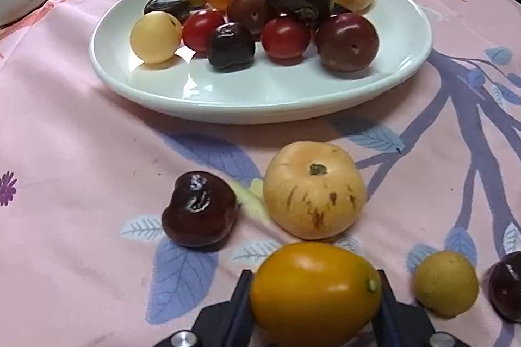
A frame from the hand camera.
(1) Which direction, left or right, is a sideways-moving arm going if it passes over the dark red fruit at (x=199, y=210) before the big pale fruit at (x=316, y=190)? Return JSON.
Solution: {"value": "right"}
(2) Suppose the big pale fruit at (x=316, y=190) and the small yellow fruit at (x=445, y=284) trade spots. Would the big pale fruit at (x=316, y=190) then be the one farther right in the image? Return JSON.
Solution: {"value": "yes"}
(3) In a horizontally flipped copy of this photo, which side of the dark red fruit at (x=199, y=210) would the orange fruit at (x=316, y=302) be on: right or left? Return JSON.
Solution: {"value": "left"}
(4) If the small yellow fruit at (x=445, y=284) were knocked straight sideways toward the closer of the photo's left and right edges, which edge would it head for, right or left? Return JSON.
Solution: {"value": "right"}
